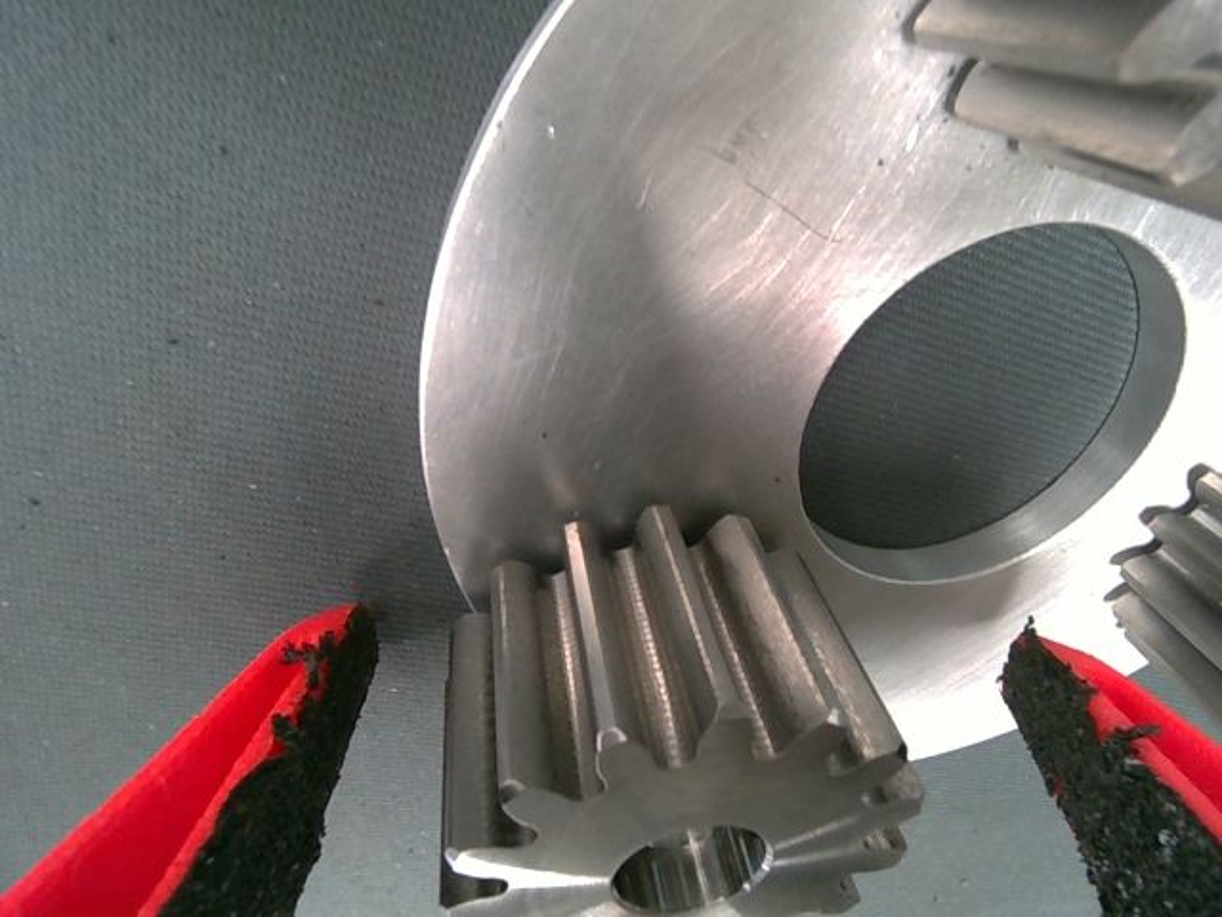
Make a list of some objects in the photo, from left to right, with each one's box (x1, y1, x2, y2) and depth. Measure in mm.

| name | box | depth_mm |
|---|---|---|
| round metal plate | [420, 0, 1222, 757] | 71 |
| silver metal gear | [441, 506, 922, 915] | 71 |
| silver metal gear | [913, 0, 1222, 218] | 58 |
| silver metal gear | [1111, 466, 1222, 722] | 101 |

